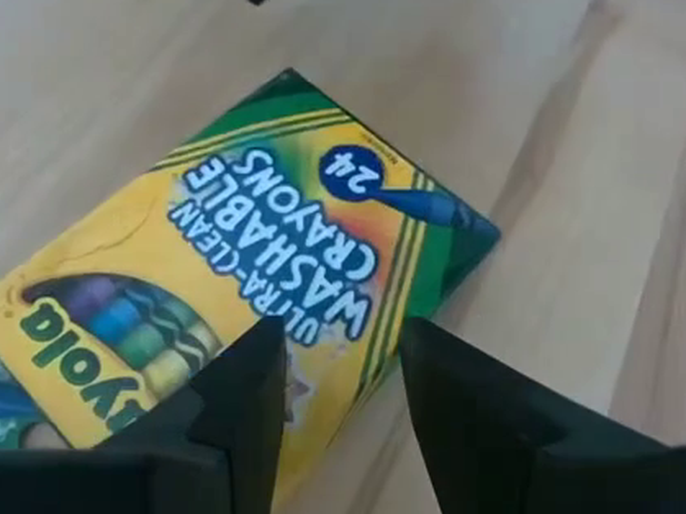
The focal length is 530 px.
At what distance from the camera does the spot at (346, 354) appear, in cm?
That's 11.3 cm.

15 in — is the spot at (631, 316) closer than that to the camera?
yes

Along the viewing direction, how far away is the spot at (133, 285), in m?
It's roughly 0.112 m from the lens.

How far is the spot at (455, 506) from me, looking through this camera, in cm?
The camera is 8.3 cm from the spot at (455, 506).

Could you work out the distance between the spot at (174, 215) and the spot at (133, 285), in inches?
Somewhere around 0.7 in.

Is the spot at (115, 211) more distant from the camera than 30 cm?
no

